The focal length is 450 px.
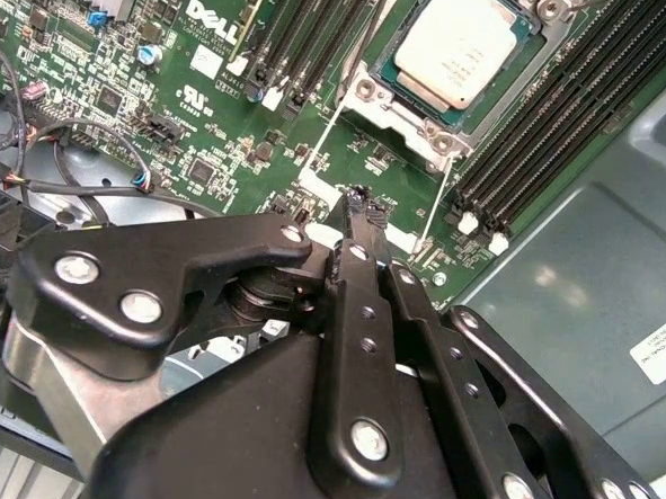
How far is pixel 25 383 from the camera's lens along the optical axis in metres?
0.071

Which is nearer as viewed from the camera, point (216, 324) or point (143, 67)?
point (216, 324)

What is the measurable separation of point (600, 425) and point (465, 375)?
90 mm

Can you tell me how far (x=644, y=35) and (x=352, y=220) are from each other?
0.525 feet

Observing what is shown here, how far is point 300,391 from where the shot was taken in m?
0.075

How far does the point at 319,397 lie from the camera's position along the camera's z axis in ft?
0.237

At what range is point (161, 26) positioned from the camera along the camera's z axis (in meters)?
0.209

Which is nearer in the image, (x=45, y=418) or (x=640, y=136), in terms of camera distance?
(x=45, y=418)

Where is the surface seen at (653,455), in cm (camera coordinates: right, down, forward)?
(9.2, 5.9, 12.8)

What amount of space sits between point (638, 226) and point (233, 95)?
0.190m

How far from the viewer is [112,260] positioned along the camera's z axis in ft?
0.247

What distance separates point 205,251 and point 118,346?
31mm

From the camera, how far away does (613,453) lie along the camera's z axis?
95 millimetres

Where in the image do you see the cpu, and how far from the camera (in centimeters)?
[458, 50], 19.7 centimeters

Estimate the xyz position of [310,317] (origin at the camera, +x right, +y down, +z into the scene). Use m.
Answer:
(-0.006, 0.017, 0.114)

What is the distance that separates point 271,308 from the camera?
0.114m

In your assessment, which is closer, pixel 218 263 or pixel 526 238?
pixel 218 263

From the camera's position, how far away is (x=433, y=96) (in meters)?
0.209
